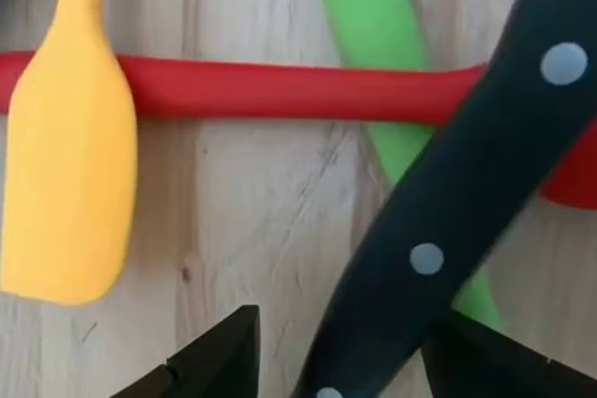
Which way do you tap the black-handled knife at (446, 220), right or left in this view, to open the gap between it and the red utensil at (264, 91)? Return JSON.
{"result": "right"}
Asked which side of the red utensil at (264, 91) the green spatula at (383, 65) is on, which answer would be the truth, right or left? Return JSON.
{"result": "right"}
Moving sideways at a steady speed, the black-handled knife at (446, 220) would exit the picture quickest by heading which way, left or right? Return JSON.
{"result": "right"}
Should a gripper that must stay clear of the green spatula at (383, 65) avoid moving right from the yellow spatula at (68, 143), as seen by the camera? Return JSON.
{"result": "yes"}
